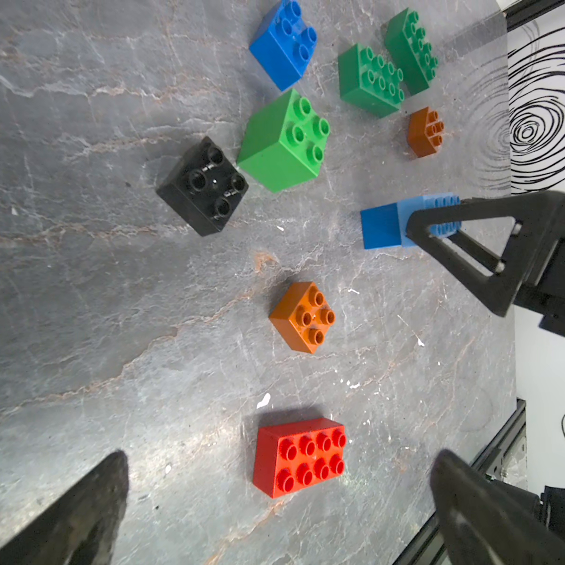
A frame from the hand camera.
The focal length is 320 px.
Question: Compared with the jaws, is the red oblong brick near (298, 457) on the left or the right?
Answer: Right.

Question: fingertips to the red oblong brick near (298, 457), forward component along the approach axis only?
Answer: 6.5 cm.

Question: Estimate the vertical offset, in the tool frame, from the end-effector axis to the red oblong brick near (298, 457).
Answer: Down by 8.5 cm.

